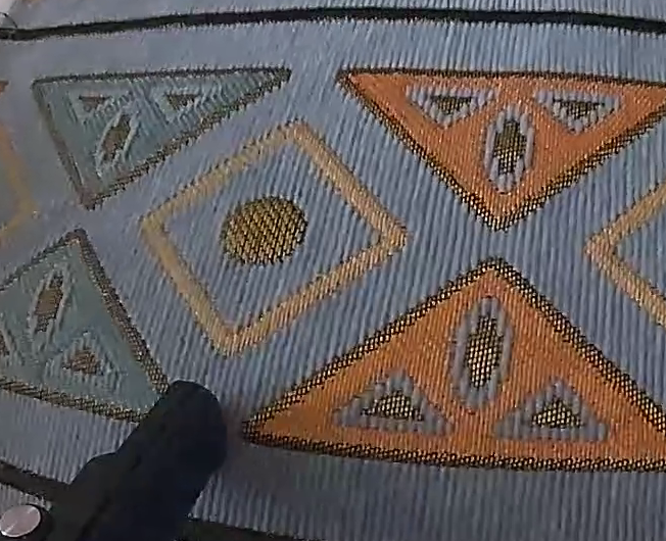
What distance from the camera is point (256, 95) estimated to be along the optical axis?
150 millimetres

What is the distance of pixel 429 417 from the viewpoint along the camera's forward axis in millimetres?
112

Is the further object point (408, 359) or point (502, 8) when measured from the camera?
point (502, 8)

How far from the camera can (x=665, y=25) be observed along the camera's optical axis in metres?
0.134

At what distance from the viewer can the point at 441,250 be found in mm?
124

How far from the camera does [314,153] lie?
0.139 meters

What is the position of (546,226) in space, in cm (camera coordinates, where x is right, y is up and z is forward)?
(4.3, 0.9, 12.1)

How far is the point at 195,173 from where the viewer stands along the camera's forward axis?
0.144 meters

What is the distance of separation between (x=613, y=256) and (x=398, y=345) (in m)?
0.046

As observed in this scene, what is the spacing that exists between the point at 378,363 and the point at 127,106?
9.7cm

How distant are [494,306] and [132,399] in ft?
0.252

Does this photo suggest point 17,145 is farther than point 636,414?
Yes

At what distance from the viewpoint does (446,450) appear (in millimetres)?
109

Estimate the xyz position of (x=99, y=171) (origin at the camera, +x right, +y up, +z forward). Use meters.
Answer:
(-0.060, 0.023, 0.151)

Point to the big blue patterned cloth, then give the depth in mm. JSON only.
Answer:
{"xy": [489, 13], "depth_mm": 146}

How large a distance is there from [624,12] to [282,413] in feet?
0.414

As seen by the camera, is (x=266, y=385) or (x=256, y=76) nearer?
(x=266, y=385)

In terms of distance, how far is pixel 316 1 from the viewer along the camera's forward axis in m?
0.159
